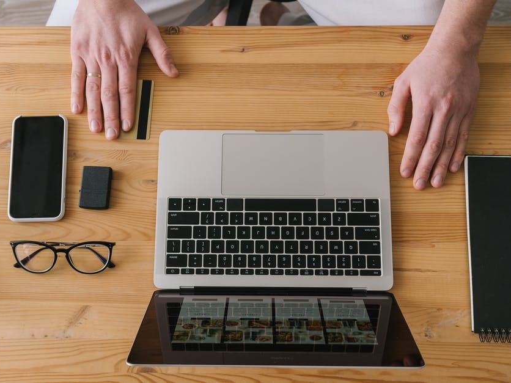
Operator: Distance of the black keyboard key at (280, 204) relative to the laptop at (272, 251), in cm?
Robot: Approximately 6.2 cm.
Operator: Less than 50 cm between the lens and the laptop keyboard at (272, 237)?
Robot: No.
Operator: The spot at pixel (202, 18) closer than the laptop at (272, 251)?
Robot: No.
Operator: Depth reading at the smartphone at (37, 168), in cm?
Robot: Approximately 69.6 cm.
